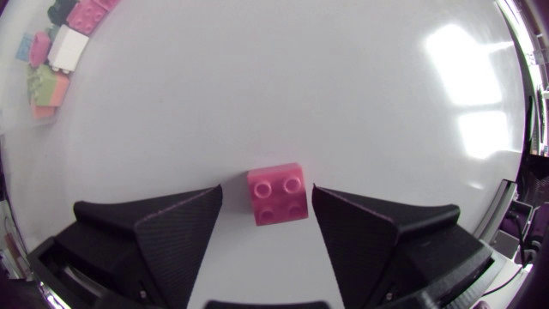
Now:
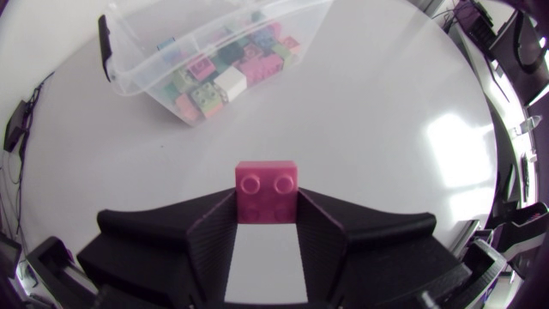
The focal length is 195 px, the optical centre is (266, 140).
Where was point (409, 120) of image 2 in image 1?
[408, 6]
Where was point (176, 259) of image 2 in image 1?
on the gripper
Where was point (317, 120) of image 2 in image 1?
[184, 36]
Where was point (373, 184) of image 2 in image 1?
[340, 151]
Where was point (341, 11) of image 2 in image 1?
out of view
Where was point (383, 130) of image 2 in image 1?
[353, 21]
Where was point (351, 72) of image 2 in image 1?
out of view
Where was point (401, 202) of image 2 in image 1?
[411, 180]
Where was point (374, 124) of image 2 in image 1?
[327, 11]
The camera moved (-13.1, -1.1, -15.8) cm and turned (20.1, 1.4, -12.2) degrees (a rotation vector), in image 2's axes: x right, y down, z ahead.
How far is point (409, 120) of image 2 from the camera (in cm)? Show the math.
In image 1: (408, 6)
Lens distortion: too large to triangulate
Estimated depth ≈ 30.8 cm
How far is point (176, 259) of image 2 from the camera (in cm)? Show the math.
In image 1: it moves with the camera, so can't triangulate
Estimated depth ≈ 3.7 cm
